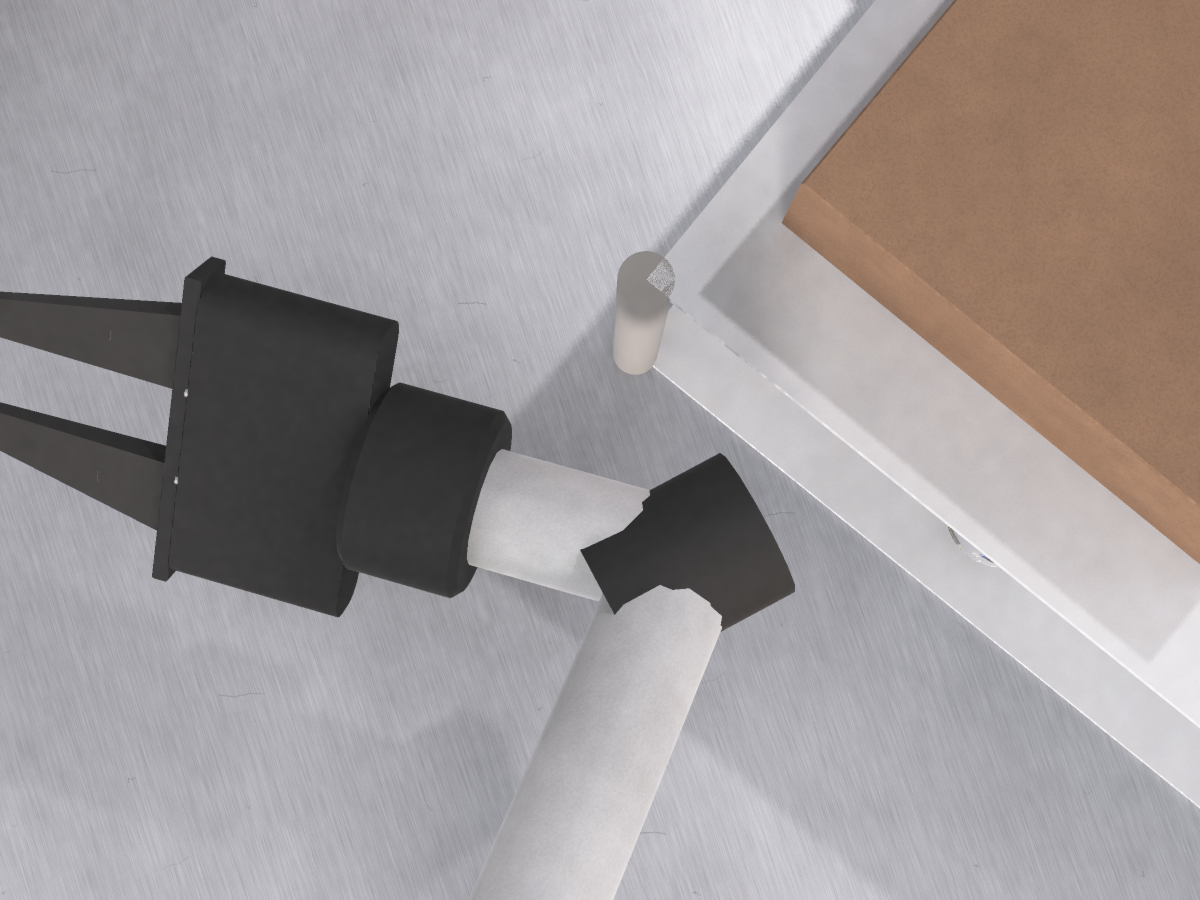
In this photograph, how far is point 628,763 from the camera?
0.573m

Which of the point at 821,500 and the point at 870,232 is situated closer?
the point at 870,232

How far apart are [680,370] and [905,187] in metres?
0.268

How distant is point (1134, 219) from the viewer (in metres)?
0.603

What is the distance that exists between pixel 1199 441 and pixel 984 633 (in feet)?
0.886

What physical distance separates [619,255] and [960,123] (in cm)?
28.6

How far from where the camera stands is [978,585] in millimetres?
852

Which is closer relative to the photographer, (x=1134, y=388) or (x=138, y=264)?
(x=1134, y=388)

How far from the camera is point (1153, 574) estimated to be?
659 mm

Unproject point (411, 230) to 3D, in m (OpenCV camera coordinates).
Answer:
(-0.089, -0.103, 0.870)

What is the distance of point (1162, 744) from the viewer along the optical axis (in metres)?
0.846

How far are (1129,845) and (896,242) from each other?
379mm

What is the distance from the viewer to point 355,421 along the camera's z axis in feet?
2.016

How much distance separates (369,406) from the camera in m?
0.611

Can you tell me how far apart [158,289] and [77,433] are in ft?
0.758

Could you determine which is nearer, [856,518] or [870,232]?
[870,232]

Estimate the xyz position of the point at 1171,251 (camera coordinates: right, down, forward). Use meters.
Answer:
(0.186, -0.065, 0.602)

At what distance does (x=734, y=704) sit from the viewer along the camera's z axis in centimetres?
85.3

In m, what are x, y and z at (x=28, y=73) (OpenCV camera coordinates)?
(-0.271, -0.179, 0.876)

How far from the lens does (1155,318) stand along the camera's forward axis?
1.970 feet

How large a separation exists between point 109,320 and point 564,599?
0.977 ft
